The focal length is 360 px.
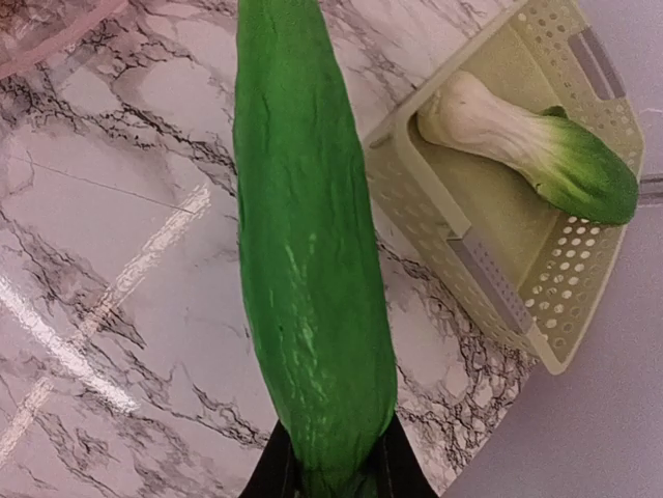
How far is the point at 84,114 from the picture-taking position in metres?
0.176

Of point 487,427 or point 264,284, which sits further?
point 487,427

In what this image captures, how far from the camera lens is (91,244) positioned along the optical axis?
18.1 centimetres

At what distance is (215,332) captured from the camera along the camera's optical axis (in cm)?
20.8

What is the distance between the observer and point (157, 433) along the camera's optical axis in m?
0.194

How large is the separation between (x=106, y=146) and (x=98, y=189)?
0.085 feet

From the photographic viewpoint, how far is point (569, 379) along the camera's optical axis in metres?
0.289

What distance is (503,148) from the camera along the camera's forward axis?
223mm

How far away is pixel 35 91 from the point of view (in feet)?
0.531

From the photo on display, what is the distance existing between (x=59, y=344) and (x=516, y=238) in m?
0.360

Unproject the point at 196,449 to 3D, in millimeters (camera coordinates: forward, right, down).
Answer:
(202, -85, 135)

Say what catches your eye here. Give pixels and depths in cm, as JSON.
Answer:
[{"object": "leafy green vegetable", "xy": [539, 144], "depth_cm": 22.5}, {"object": "long bright green pod", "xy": [310, 260], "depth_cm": 6.9}]

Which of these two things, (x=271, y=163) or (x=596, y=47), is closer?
(x=271, y=163)

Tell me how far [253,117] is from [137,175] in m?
0.150

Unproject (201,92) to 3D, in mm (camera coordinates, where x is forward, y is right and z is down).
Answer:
(200, -76, -96)

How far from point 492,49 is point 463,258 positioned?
0.240m

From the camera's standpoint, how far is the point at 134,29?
182mm

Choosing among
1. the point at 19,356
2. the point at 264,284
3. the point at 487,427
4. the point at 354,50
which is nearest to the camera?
the point at 264,284
